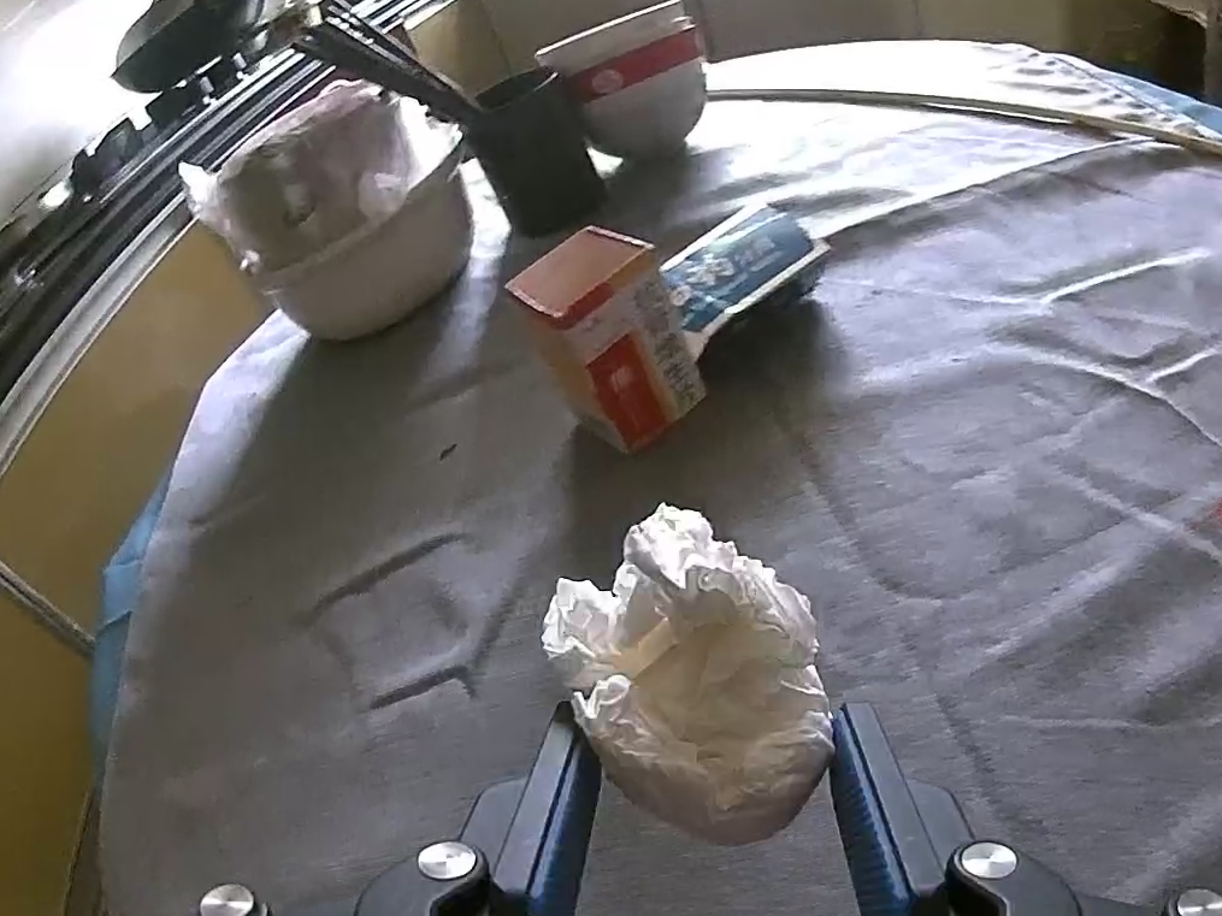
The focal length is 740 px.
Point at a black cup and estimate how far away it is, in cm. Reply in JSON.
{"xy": [535, 154], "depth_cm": 43.6}
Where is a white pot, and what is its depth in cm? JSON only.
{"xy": [354, 248], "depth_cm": 38.7}
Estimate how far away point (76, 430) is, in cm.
43.3
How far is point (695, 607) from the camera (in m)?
0.107
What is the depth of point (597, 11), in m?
1.217
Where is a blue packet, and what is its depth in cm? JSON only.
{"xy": [745, 269], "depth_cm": 31.9}
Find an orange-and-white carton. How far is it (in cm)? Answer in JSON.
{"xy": [613, 341], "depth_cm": 27.8}
